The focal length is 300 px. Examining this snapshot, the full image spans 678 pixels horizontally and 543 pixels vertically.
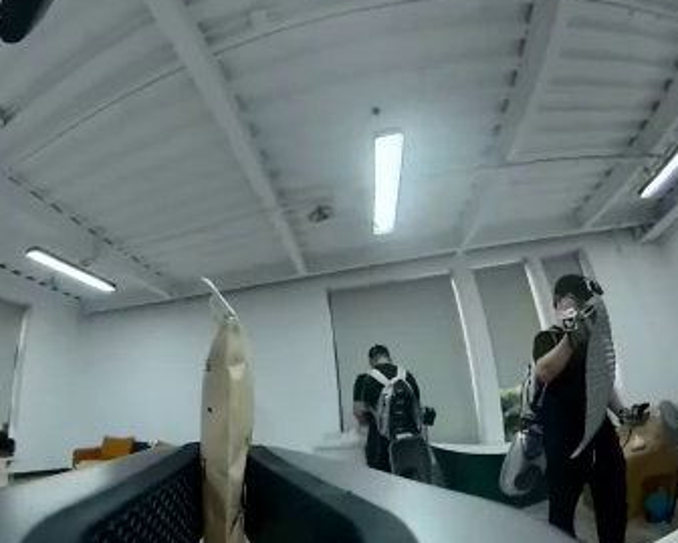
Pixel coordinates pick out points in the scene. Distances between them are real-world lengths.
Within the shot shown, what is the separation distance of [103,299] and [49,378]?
156.0cm

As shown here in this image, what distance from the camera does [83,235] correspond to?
7.542ft

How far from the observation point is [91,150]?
162.6cm

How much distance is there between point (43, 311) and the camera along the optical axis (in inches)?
121.49

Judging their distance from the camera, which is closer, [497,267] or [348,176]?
[348,176]

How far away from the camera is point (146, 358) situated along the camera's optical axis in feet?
11.817

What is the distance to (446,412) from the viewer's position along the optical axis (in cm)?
337.9

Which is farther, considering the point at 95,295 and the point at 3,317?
the point at 95,295

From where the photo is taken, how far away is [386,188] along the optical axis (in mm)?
2259

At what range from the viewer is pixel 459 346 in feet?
12.042

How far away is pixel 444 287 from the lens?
395.5 cm

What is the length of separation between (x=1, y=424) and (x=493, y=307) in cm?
667.7

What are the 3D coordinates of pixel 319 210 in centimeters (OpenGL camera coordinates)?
(-13.4, 46.1, -235.7)

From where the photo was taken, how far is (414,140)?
7.710ft

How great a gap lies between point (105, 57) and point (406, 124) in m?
1.964

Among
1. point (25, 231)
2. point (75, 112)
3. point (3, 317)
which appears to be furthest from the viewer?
point (3, 317)

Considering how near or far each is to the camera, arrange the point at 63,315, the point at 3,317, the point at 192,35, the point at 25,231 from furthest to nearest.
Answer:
the point at 63,315
the point at 3,317
the point at 25,231
the point at 192,35

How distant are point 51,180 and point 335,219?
2.666 meters

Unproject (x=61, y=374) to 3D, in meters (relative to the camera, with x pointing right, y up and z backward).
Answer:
(-4.103, -1.583, -3.165)

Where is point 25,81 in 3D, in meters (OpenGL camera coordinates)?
(-1.669, 1.210, -0.999)

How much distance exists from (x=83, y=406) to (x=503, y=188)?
617.2 cm

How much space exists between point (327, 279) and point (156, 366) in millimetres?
2676

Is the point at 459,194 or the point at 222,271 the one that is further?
the point at 222,271
